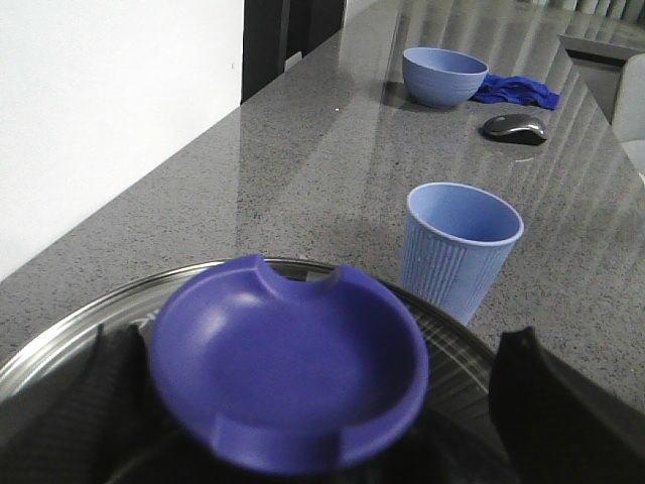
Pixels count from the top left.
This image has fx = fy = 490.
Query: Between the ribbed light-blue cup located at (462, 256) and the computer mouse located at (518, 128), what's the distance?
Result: about 49.1 cm
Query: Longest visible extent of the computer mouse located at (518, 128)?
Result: about 9.0 cm
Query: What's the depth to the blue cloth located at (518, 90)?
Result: about 93.4 cm
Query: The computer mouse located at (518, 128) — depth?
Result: about 74.4 cm
